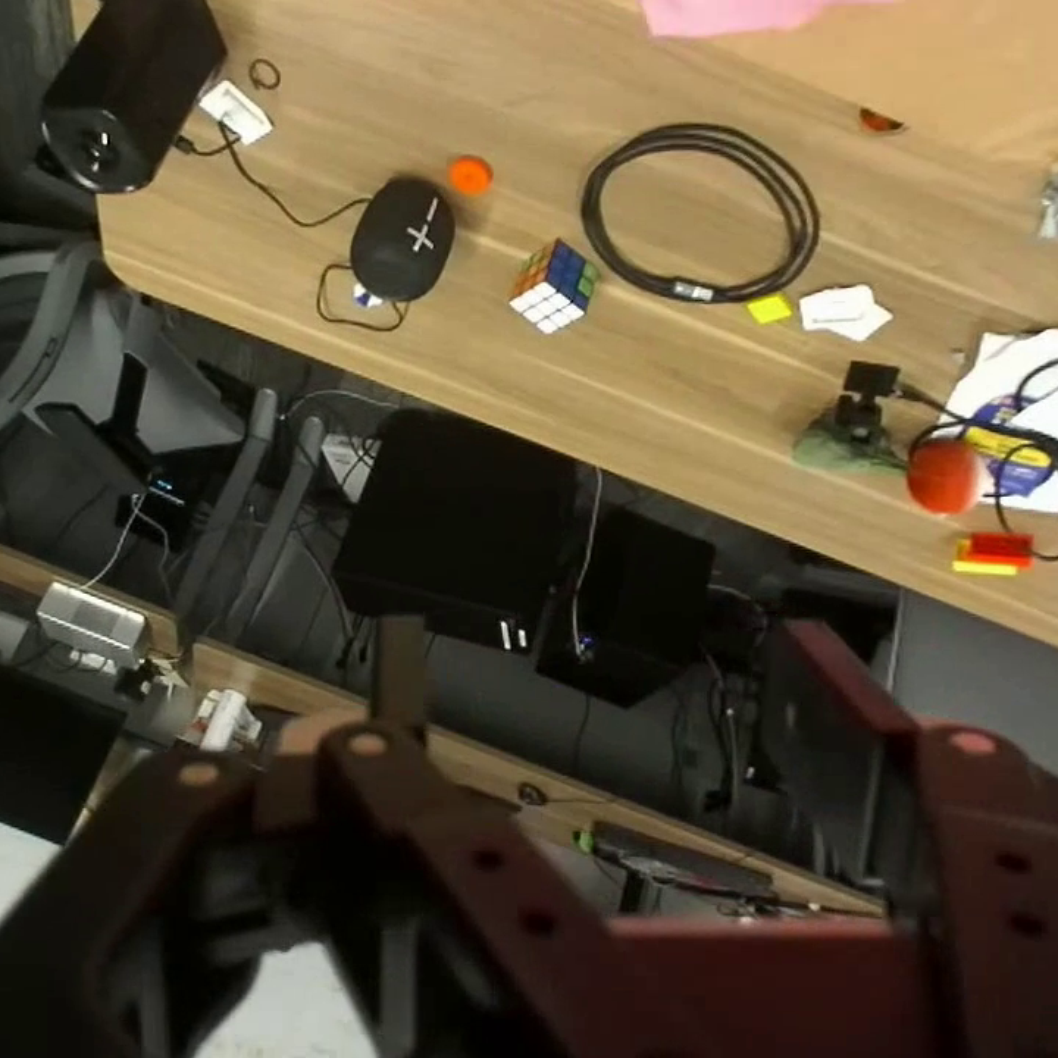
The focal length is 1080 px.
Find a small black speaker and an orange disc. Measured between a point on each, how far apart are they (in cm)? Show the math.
Small black speaker: pixel (403, 241), depth ≈ 103.5 cm
Orange disc: pixel (472, 174), depth ≈ 103.6 cm
Difference in the image plane ≈ 9.3 cm
Depth difference = 103.6 - 103.5 = 0.1 cm
Distance = √(difference in the image plane² + depth difference²) = √(9.3² + 0.1²) = 9.3 cm
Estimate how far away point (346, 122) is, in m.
1.038
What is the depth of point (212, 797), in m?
0.111
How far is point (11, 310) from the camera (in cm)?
195.7
